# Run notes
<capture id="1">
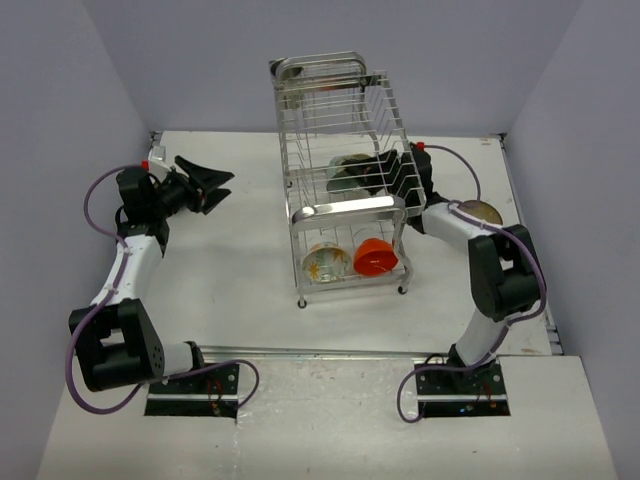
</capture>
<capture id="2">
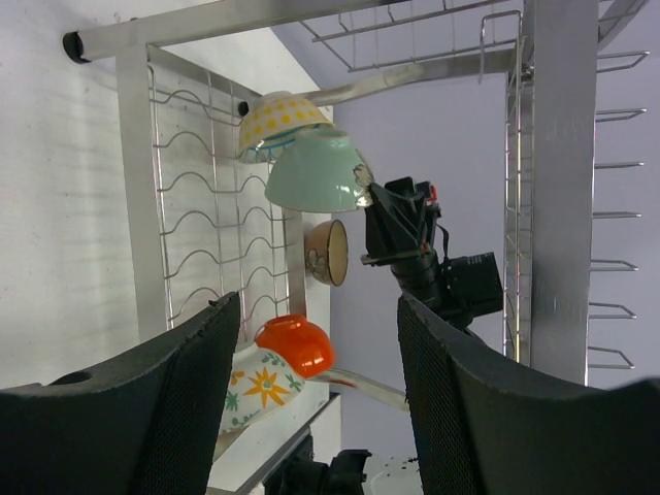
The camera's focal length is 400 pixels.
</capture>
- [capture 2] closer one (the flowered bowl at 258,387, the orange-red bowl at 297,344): flowered bowl
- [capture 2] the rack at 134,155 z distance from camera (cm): 29.9
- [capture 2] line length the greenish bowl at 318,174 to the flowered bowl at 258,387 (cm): 20.0
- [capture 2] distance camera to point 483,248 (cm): 91.4
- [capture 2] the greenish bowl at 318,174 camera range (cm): 37.9
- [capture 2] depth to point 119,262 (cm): 35.7
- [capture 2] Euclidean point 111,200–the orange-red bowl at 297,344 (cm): 25.2
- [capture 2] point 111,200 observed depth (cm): 35.0
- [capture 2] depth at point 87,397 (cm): 5.6
